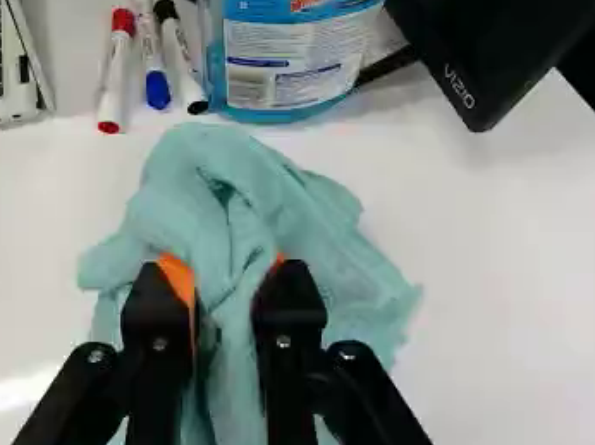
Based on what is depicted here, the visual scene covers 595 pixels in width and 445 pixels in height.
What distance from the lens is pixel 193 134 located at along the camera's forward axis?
0.151m

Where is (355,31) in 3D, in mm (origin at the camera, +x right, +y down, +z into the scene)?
(33, -112, 241)

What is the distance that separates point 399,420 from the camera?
0.115 meters

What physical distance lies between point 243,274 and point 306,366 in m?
0.034

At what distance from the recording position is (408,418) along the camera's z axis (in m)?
0.117

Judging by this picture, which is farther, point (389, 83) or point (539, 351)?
point (389, 83)

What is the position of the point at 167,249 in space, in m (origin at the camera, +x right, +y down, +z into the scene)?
(-0.046, 0.010, 0.143)

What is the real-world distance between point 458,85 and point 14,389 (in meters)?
0.315

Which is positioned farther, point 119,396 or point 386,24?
point 386,24

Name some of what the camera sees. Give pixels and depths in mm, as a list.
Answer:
- white table (552,353): 272 mm
- spray bottle (298,35): 224 mm

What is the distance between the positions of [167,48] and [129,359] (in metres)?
0.266

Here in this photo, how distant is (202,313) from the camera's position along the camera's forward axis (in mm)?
135

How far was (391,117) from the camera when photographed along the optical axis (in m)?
0.322

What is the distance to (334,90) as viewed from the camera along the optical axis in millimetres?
283

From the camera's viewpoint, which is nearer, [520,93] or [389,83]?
[520,93]

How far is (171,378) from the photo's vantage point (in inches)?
4.60

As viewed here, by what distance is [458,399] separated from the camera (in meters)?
0.253

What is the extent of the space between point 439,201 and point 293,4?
166mm
